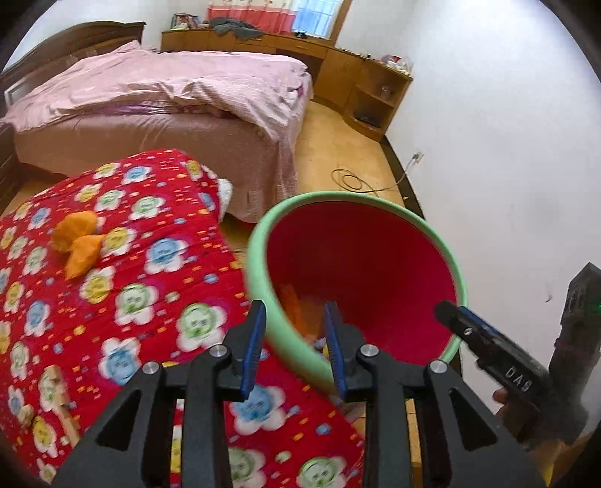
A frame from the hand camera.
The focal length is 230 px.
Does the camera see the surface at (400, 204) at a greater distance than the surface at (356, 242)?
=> yes
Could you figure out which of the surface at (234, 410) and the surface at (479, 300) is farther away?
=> the surface at (479, 300)
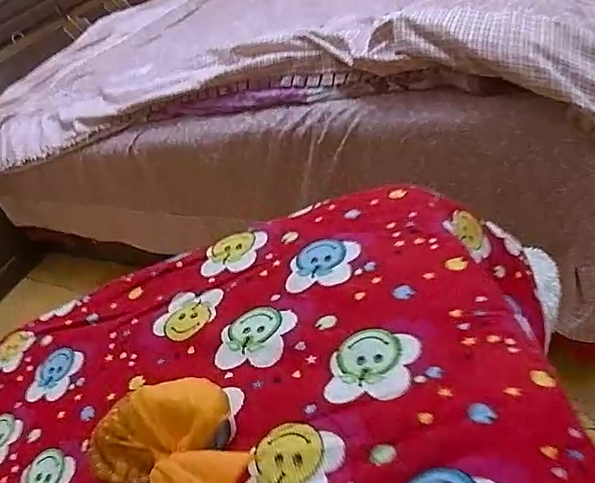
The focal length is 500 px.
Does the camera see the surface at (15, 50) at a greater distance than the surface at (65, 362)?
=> yes
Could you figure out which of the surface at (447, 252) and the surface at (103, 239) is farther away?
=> the surface at (103, 239)
